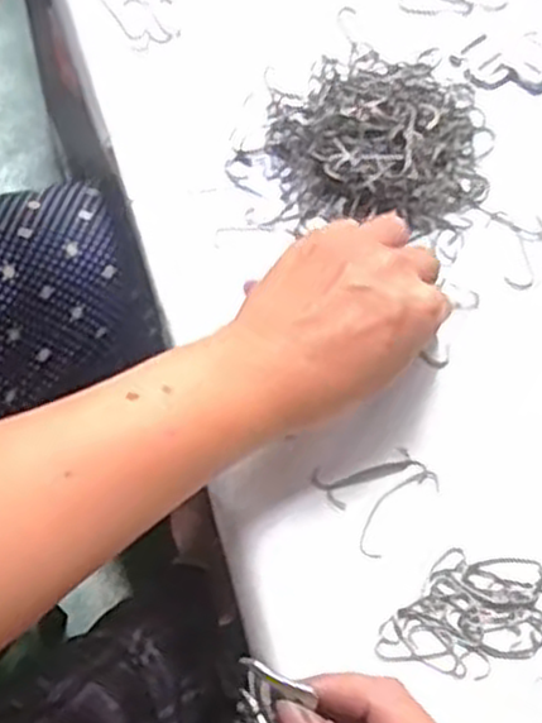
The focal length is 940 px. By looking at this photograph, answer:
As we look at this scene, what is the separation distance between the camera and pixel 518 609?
0.422 meters

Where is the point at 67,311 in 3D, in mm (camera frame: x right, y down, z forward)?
(-132, -32, 609)

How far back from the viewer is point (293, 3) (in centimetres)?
59.4

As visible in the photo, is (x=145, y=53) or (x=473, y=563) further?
(x=145, y=53)

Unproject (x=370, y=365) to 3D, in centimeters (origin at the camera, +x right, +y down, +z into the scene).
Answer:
(3.9, 0.3, 39.2)

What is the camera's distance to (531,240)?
0.518m

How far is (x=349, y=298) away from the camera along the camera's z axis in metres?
0.398

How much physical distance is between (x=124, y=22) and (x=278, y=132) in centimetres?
12.9

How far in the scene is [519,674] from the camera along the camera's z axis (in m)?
0.409

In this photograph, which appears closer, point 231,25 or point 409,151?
point 409,151

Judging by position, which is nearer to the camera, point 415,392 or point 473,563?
point 473,563

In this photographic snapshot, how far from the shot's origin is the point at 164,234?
0.510 metres

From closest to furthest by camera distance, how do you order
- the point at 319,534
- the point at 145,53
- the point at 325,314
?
the point at 325,314, the point at 319,534, the point at 145,53

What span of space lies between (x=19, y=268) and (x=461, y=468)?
0.297m

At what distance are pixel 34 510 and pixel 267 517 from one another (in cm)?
15.2

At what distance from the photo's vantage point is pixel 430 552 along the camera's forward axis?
43.1 cm

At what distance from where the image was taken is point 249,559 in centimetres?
43.4

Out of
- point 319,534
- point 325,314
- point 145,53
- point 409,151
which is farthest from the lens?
point 145,53

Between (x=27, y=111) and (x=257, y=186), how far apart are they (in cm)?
123.1

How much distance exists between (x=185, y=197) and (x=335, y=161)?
8.2 cm

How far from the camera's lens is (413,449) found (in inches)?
17.99

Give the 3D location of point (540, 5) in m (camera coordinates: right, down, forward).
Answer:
(0.153, -0.204, 0.602)

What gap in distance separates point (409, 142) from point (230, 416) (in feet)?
0.694
